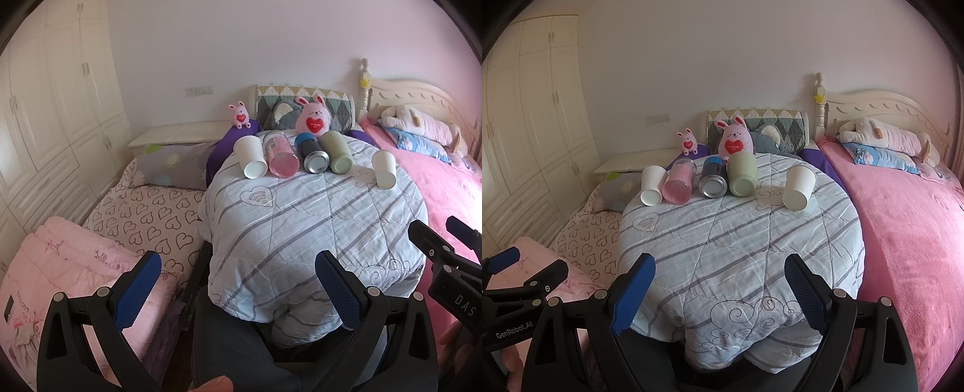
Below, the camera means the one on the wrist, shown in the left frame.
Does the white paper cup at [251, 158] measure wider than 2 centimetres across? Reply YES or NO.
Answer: YES
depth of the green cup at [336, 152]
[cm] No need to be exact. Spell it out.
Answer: Thirty-seven centimetres
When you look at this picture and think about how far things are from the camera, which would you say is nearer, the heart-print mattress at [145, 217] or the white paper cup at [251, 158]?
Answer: The white paper cup
